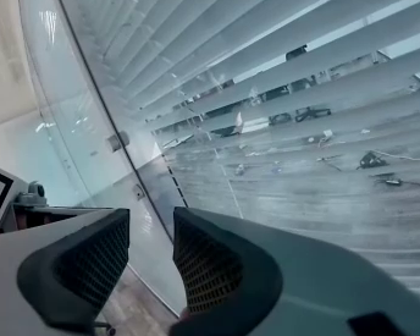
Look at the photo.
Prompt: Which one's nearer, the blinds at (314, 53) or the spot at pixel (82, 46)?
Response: blinds at (314, 53)

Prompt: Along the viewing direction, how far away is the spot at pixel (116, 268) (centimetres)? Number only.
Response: 9.5

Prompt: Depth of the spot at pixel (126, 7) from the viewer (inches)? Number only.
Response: 6.5

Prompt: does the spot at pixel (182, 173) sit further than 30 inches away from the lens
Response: no

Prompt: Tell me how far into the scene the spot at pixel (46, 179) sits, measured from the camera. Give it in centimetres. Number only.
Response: 308.5

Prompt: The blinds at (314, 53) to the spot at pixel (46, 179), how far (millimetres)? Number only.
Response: 4661

